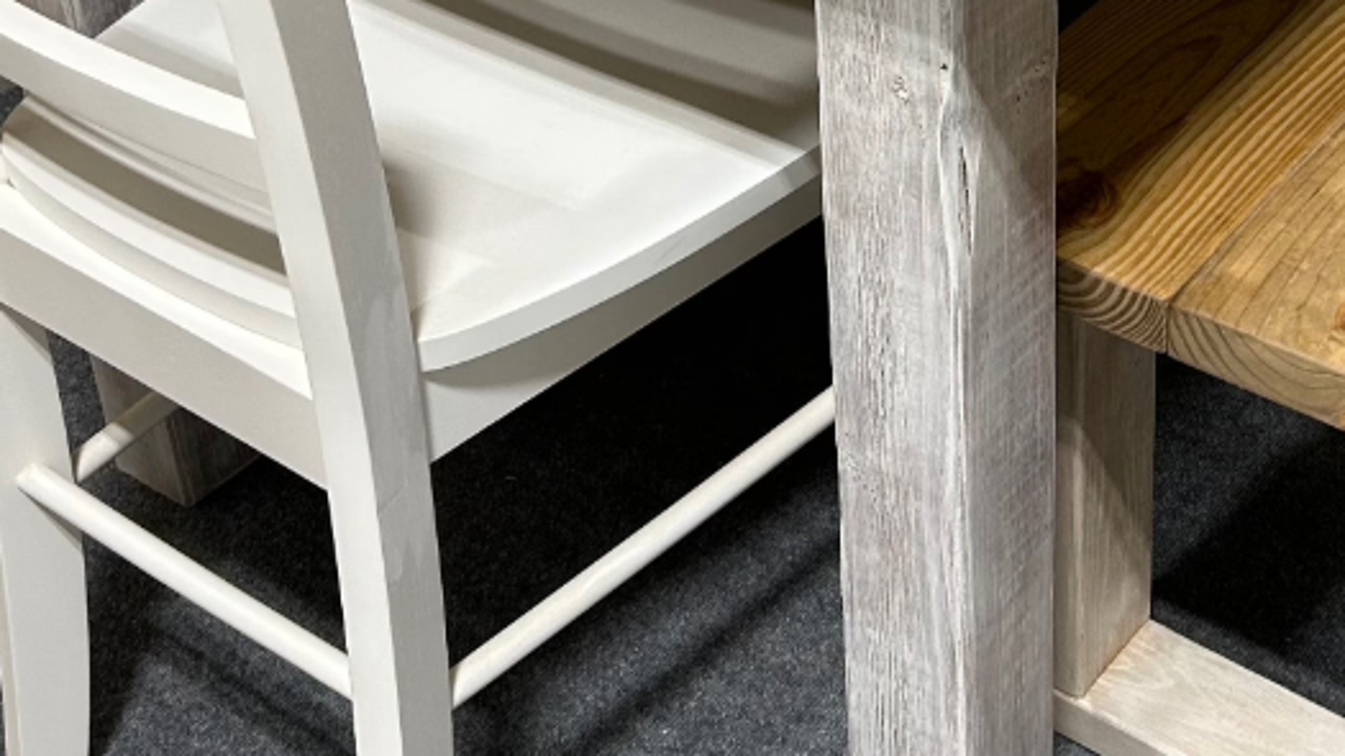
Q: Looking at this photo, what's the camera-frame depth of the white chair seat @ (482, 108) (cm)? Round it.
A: 219 centimetres
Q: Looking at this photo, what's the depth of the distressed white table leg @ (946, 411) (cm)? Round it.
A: 204 centimetres
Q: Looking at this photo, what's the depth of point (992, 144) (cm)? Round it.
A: 196 centimetres
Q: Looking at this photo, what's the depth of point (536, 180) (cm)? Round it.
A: 213 centimetres
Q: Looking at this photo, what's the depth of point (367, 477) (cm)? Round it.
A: 201 centimetres
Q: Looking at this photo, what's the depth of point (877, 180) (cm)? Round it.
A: 198 centimetres
